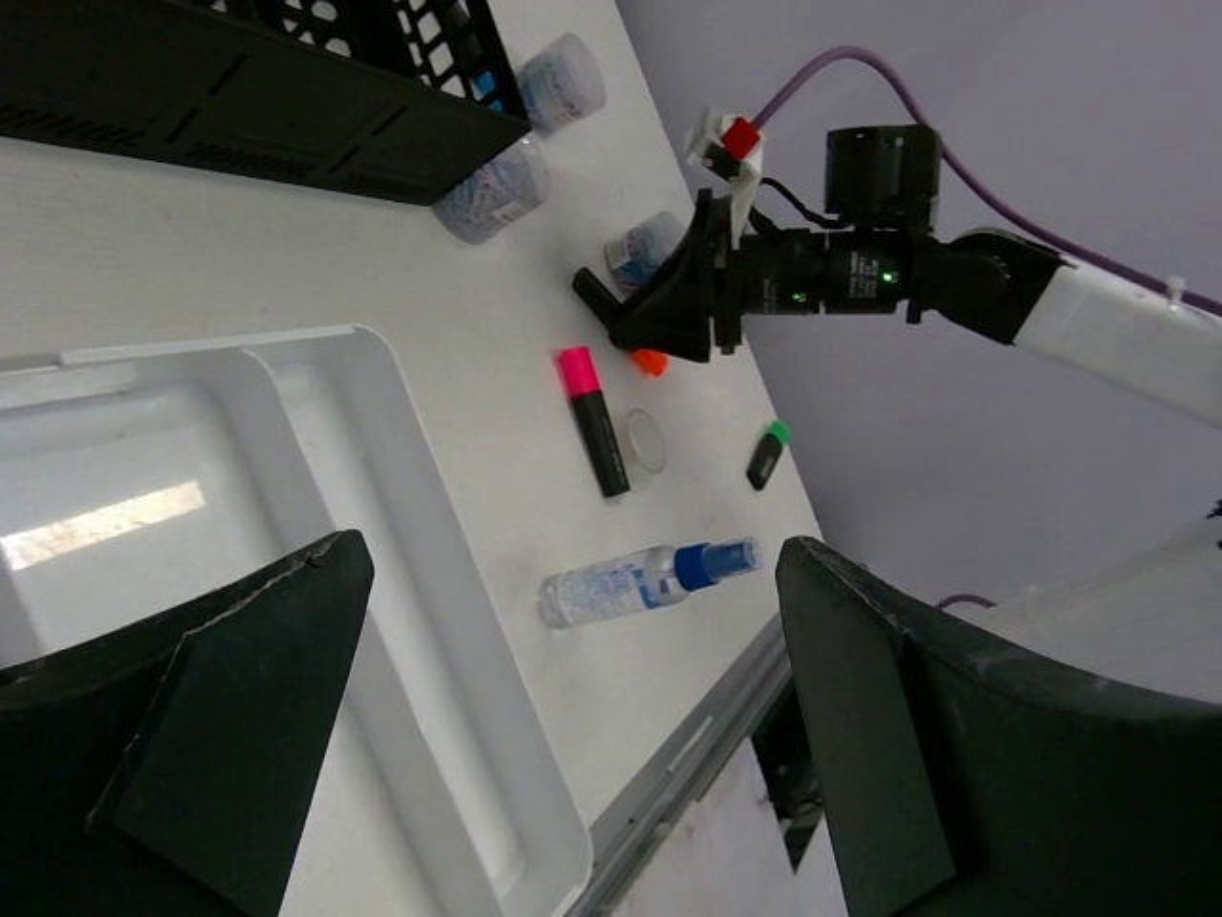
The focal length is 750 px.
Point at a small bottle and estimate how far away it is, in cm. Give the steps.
Pixel: (655, 577)
Endpoints: (642, 550), (656, 608)
Span in the image = √((656 − 642)² + (608 − 550)²) = 60 px
True span ≈ 3.1 cm
Distance from the camera = focal length × true span ÷ span in the image = 750 × 3.1 ÷ 60 = 38.8 cm
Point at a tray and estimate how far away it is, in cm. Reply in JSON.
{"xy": [218, 453], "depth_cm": 29.9}
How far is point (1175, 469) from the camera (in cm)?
71.6
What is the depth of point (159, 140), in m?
0.305
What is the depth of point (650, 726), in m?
0.479
